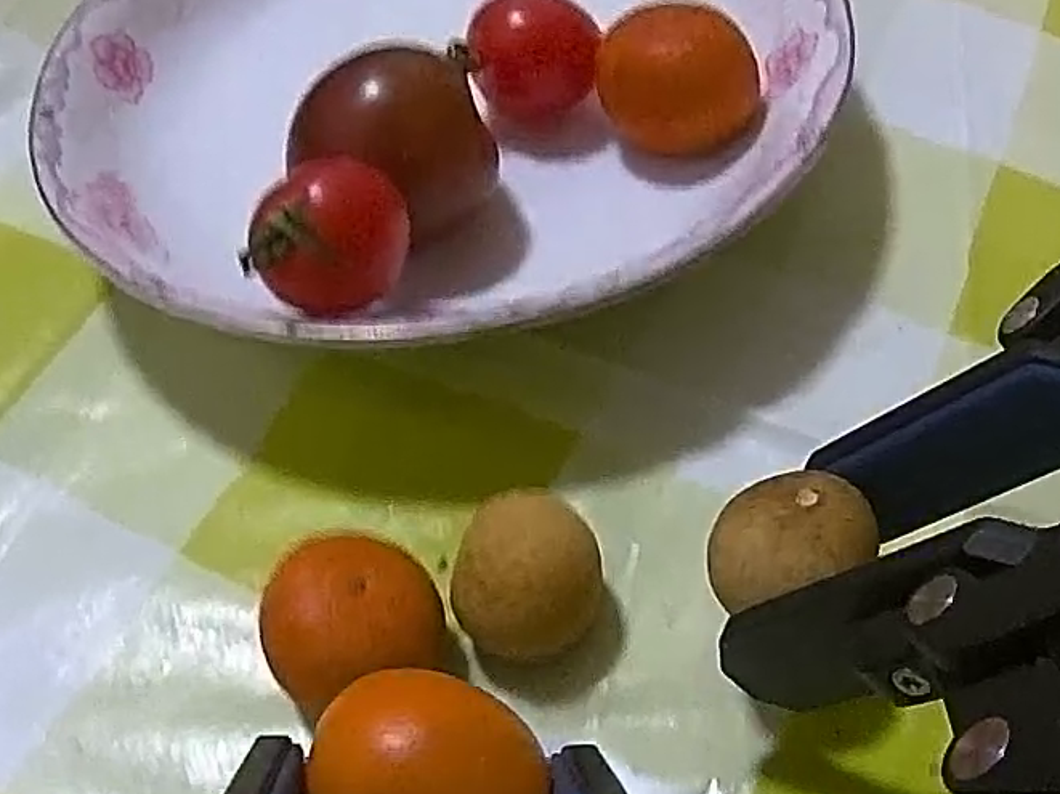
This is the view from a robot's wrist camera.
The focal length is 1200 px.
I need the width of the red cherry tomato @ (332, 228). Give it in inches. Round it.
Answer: Somewhere near 1 inch.
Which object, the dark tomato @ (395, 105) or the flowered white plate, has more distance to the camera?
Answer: The flowered white plate is more distant.
